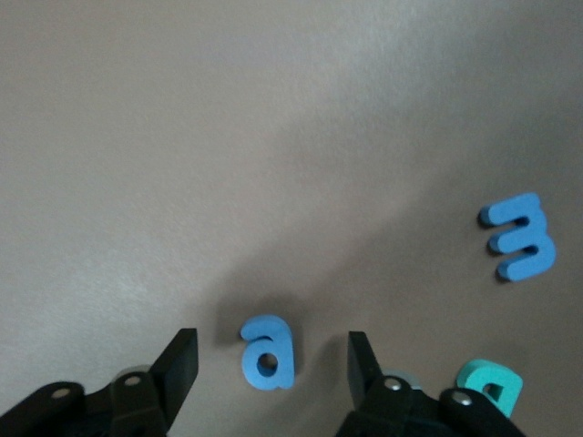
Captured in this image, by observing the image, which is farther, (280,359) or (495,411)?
(280,359)

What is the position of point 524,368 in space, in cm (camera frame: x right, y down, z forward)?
(11.0, 7.0, 16.8)

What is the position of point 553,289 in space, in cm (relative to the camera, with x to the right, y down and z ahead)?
(12.2, 3.2, 16.5)

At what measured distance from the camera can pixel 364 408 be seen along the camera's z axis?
0.324ft

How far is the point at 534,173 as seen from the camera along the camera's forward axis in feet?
0.530

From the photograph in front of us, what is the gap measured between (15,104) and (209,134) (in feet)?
0.296

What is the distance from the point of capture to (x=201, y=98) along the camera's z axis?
161mm

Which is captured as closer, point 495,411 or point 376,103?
point 495,411

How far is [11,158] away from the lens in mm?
163

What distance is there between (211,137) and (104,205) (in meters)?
0.060

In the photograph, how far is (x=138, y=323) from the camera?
0.167 metres

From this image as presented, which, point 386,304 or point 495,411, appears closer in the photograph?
point 495,411

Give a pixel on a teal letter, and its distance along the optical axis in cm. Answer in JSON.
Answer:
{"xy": [492, 387], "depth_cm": 16.5}

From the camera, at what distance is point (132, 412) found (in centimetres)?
9.8

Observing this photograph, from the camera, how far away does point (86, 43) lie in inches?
6.28

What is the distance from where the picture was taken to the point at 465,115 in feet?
0.526

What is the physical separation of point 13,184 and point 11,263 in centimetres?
3.7

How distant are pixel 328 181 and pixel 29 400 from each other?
13.2cm
